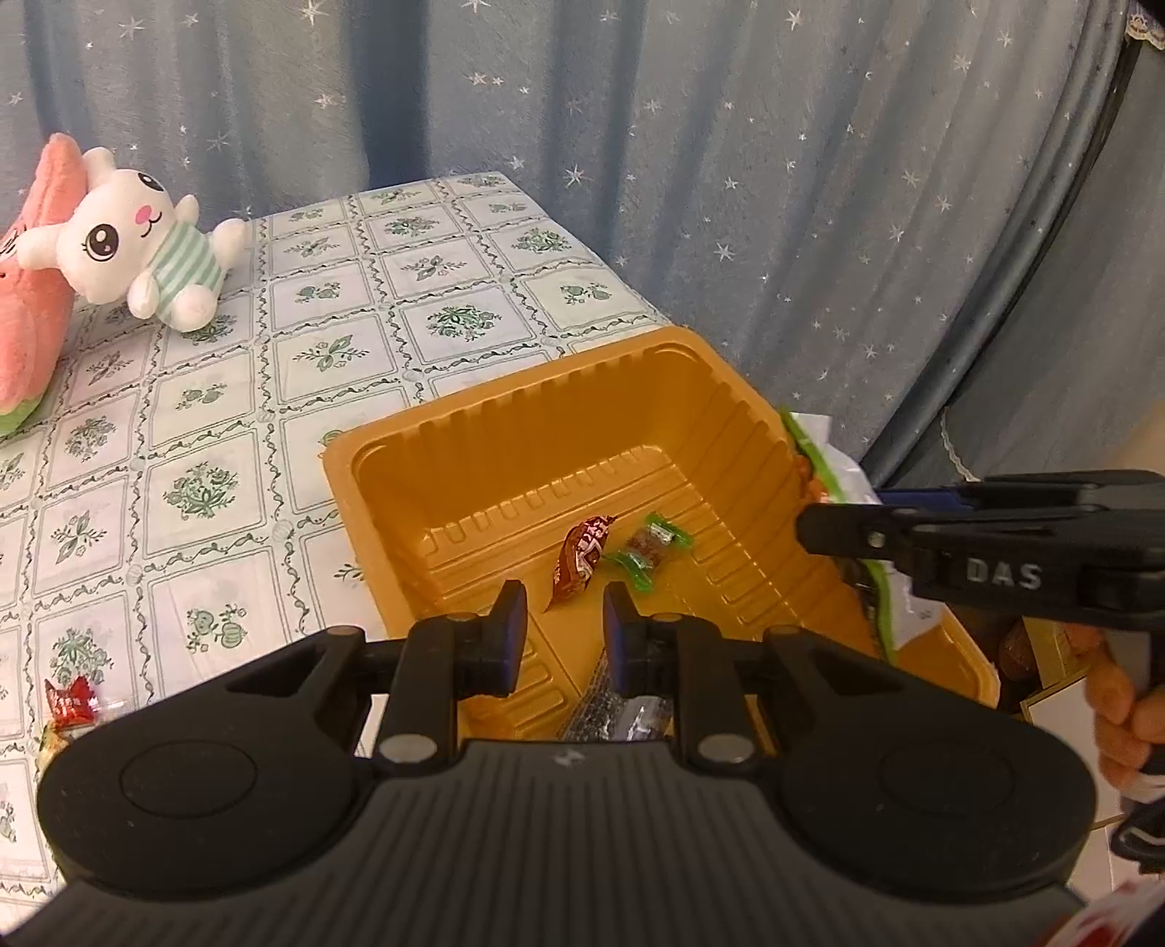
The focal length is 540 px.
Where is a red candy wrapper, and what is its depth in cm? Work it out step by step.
Location: (584, 544)
Endpoints: (560, 602), (594, 516)
Size in the image = √((594 − 560)² + (602 − 516)²) = 92 px
Real size ≈ 4.6 cm
Depth = focal length × real size ÷ size in the image = 540 × 4.6 ÷ 92 = 27.0 cm
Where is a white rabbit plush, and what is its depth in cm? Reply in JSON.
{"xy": [127, 241], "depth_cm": 27.8}
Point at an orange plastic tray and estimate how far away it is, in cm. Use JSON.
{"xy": [459, 494], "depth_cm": 27.7}
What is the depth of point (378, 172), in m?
0.569
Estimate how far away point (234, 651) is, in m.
0.223
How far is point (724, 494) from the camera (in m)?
0.300
